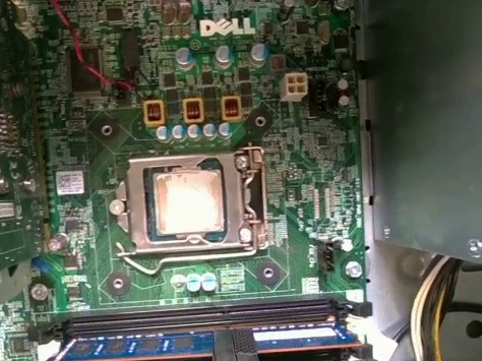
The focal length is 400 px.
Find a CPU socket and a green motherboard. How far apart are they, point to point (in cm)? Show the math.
CPU socket: pixel (186, 207), depth ≈ 19.3 cm
Green motherboard: pixel (186, 177), depth ≈ 19.2 cm
Difference across the image ≈ 1.5 cm
Depth difference = 19.3 - 19.2 = 0.1 cm
Total distance = sqrt(difference across the image^2 + depth difference^2) = sqrt(1.5^2 + 0.1^2) = 1.5 cm
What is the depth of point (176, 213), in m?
0.193
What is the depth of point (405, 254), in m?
0.213
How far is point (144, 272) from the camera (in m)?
0.198
